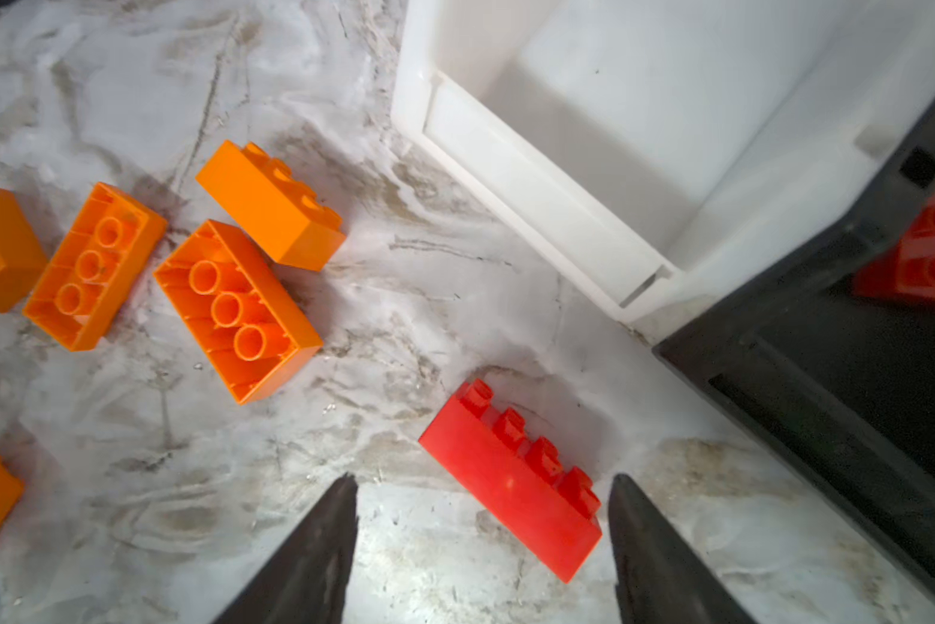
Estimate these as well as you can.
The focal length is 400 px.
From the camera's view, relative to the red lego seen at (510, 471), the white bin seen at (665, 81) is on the right.
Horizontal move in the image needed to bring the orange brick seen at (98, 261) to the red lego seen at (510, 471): right.
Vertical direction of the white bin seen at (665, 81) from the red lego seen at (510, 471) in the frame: up
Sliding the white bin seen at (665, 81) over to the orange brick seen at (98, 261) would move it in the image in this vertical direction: down.
